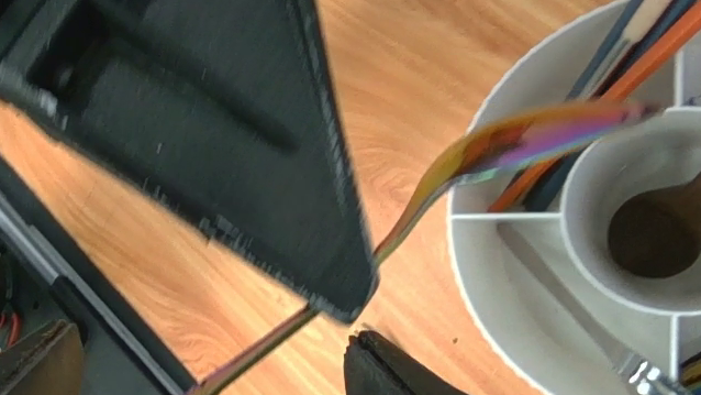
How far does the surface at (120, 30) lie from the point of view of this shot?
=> 0.135 m.
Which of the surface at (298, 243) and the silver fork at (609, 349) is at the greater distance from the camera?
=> The silver fork at (609, 349).
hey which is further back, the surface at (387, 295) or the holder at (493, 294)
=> The surface at (387, 295).
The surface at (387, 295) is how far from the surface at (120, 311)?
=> 0.198 m.
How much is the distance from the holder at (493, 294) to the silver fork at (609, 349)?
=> 0.044 m.
